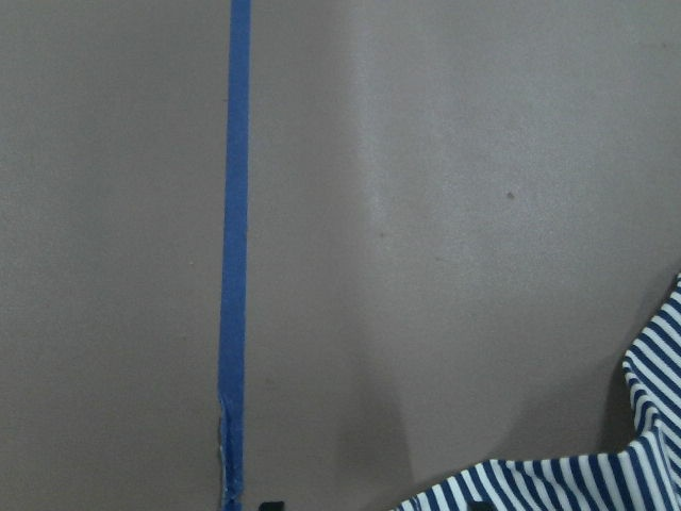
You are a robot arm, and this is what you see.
Q: Need to know how much deeper pixel (430, 210) is than pixel (487, 431). Measure in millimeters. Digits only.
A: 29
Q: I'm wondering how far pixel (491, 299) is from pixel (633, 102). Measure in millimeters. Digits only.
A: 128
Q: how far away is pixel (633, 102) from the camera in this shot
Measure in millimeters. Digits only.
A: 242
Q: Work out how far pixel (104, 209) is from the camera's viewpoint. Measure in millimeters. Digits only.
A: 214
Q: Pixel (121, 338) — depth? Measure in millimeters. Digits only.
A: 197
Q: Give me the range from the camera to pixel (491, 299). Measure in millimeters. Digits only.
A: 208
Q: If you stretched a string from pixel (487, 431) straight to pixel (121, 338), how long would it be? Measure in millimeters. Digits only.
A: 148
